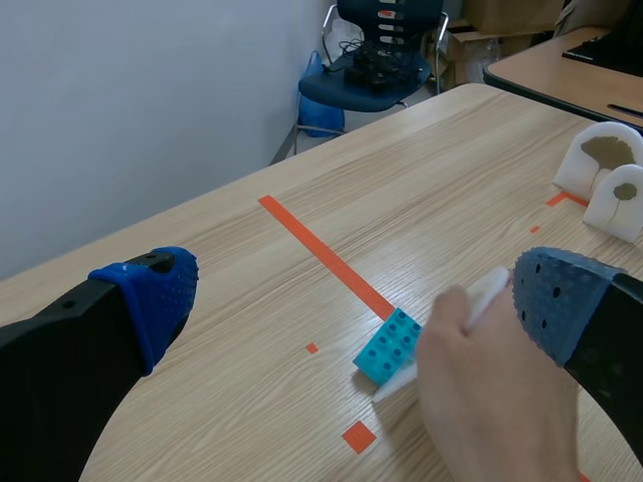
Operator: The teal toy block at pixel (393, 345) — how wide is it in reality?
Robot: approx. 1.4 inches
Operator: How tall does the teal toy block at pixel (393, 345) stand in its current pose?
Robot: approx. 1.3 inches
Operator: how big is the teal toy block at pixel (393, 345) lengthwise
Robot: approx. 2.5 inches
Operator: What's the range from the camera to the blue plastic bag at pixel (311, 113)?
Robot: approx. 78.9 inches
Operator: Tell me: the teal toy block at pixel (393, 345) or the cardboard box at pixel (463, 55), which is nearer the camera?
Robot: the teal toy block
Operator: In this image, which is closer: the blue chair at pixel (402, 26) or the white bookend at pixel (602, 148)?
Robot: the white bookend
